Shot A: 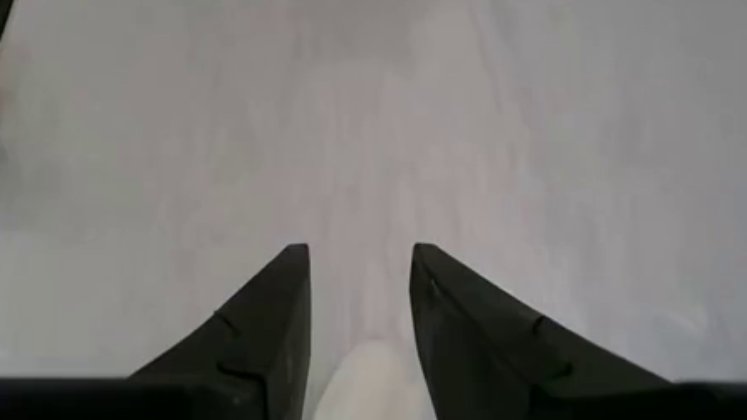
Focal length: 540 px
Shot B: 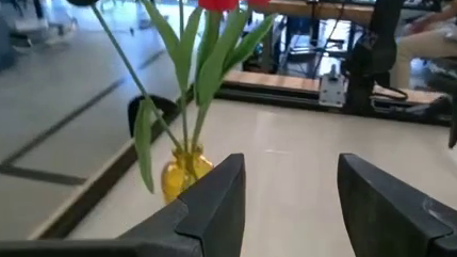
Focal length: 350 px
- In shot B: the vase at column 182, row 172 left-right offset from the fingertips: left by 9.8 centimeters
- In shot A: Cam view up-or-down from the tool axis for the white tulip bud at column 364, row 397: down
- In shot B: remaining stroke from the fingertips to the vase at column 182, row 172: 24.3 centimeters
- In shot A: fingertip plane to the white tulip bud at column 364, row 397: 4.6 centimeters
